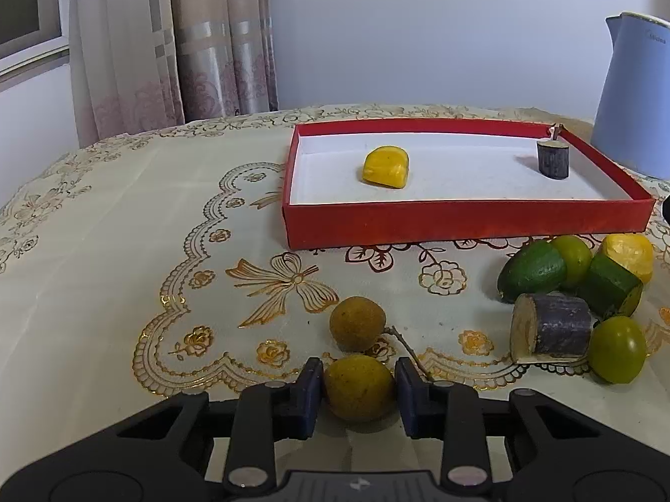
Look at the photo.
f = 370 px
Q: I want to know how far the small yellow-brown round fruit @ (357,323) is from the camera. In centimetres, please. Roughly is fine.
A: 18 centimetres.
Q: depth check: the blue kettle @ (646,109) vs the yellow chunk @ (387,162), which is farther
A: The blue kettle is farther.
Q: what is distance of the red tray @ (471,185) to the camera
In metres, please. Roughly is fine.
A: Maybe 0.32 metres.
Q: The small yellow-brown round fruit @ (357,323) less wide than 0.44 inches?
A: No
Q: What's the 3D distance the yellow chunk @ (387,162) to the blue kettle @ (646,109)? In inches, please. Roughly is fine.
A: 15 inches
